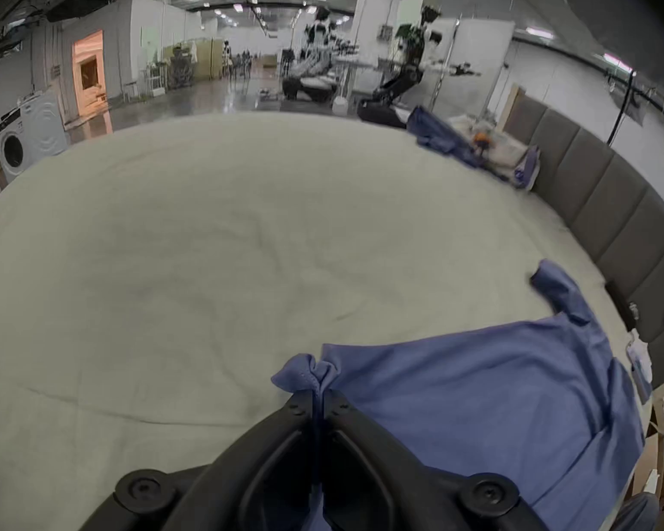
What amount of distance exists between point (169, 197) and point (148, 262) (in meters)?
0.171

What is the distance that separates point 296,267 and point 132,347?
199 millimetres

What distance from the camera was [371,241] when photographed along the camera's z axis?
34.2 centimetres

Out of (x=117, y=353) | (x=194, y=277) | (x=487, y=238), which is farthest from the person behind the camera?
(x=487, y=238)

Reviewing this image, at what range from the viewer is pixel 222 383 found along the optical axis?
0.170 meters

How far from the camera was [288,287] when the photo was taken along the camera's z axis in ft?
0.843

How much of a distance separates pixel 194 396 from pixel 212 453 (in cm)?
5.0

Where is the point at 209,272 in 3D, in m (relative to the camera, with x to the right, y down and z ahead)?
(-0.138, 0.006, 0.254)

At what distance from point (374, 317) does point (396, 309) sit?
0.031 metres

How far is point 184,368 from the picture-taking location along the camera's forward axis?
170mm

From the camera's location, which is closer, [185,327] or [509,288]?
[185,327]

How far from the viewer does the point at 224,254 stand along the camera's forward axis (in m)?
0.278

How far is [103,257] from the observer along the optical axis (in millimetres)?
240

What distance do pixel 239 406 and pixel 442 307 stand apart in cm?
24.2

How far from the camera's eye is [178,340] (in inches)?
7.42

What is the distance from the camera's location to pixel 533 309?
0.308 meters

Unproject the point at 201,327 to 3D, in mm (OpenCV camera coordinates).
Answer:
(-123, 57, 204)

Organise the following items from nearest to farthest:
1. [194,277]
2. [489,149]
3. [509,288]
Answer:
1. [194,277]
2. [509,288]
3. [489,149]

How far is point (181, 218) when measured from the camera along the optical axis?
31.9cm

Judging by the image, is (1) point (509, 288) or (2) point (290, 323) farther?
(1) point (509, 288)

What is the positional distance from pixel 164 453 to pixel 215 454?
0.140 ft

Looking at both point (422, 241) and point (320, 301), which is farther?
point (422, 241)

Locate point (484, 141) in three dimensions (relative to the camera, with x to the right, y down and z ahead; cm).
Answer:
(56.4, -47.0, 72.4)
